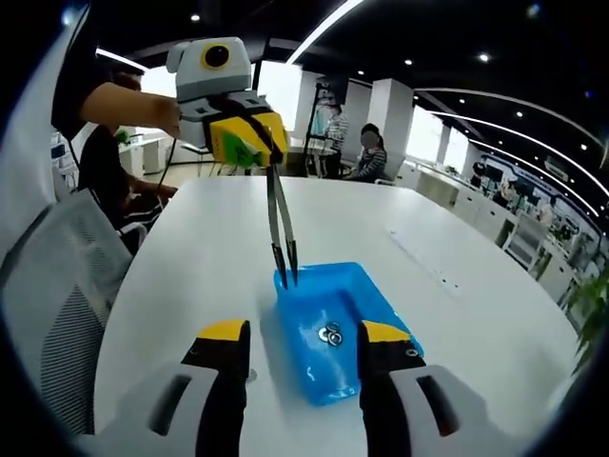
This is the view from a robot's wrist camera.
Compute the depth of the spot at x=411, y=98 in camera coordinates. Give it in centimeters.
That's 334.3 cm.
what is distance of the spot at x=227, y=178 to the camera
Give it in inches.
The depth is 28.8 in.
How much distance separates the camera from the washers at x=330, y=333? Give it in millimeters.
222 mm or so.
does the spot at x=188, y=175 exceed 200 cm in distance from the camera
yes
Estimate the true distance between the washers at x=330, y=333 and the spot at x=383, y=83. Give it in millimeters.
About 4890 mm.
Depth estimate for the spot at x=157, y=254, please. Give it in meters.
Somewhere near 0.292 m.
